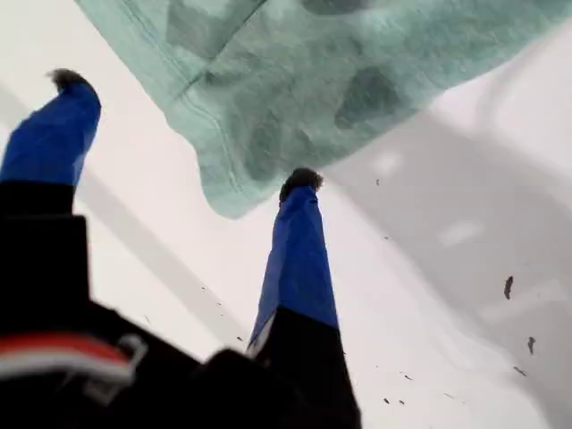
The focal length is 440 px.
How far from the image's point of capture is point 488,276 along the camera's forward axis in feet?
0.593

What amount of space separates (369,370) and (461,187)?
0.439 ft

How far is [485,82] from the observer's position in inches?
5.31

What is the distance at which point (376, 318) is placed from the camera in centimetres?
22.2

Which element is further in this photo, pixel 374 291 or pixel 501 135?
pixel 374 291

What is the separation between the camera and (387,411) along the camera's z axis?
0.879ft

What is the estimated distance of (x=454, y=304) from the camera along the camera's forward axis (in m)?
0.197

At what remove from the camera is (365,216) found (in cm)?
18.5

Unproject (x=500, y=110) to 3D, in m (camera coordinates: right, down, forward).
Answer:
(0.068, -0.033, 0.139)

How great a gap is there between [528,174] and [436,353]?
0.363 ft

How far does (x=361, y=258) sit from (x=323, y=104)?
7.8 centimetres

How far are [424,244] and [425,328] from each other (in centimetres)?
5.3

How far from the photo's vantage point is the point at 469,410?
0.239 meters

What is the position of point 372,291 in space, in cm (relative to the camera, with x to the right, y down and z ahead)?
(4.3, 3.7, 21.2)

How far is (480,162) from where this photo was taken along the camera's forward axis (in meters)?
0.152
